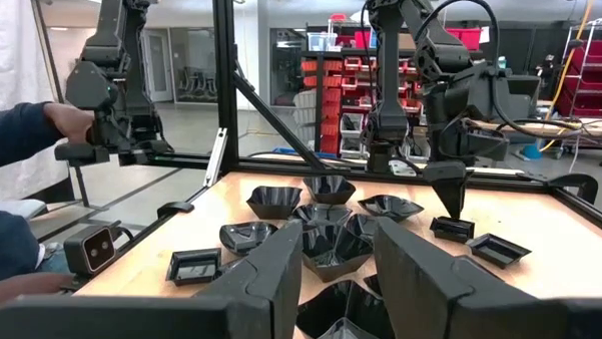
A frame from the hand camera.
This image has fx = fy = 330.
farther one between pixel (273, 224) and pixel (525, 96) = Pixel (525, 96).
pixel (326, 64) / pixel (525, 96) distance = 1.6 metres.
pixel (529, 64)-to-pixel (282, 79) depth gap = 1.4 metres.
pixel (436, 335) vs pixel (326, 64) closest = Pixel (436, 335).
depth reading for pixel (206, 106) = 5.2 metres.
